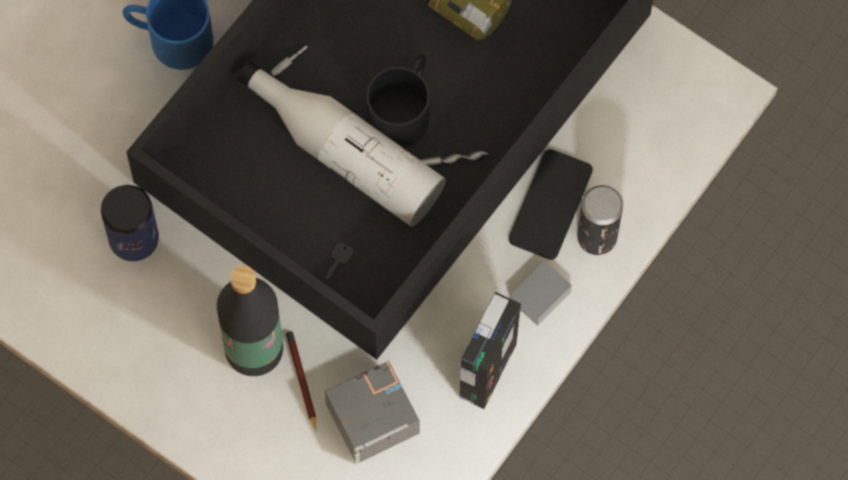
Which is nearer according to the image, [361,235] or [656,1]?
[361,235]

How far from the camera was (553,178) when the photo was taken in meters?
4.381

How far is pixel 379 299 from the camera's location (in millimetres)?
4334

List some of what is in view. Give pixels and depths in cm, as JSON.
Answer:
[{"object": "key", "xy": [340, 257], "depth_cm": 434.8}, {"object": "box", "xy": [489, 350], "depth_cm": 412.7}]

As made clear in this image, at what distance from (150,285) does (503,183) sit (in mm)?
475

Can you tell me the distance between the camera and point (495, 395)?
429.7cm

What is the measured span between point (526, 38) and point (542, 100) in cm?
9.0

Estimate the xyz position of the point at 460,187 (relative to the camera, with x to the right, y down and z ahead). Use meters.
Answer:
(0.048, -0.069, 4.382)

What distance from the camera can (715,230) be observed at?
505.0cm

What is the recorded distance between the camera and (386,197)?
431.6cm

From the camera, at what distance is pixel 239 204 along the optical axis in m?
4.374

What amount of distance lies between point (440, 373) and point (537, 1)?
1.737ft

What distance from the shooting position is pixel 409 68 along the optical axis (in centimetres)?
443.4

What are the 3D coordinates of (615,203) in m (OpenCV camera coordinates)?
(0.242, -0.046, 4.237)

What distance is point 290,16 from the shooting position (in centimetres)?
445.6

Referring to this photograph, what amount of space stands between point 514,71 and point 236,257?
445 millimetres

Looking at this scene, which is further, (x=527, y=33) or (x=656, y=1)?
(x=656, y=1)
